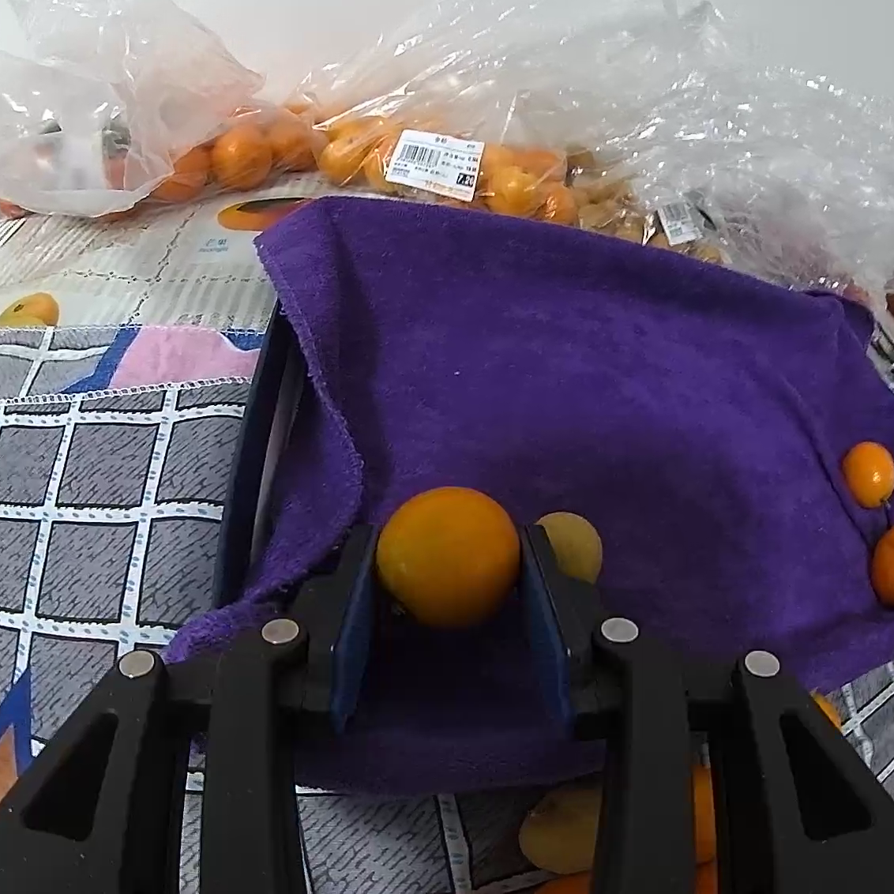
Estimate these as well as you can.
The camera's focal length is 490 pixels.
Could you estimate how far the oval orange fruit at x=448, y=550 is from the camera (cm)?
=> It's about 9.9 cm away.
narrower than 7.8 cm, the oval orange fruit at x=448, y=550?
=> yes
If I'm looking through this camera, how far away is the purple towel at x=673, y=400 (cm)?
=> 20.1 cm, roughly.
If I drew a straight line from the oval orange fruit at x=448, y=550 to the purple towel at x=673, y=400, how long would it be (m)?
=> Straight line: 0.147 m.
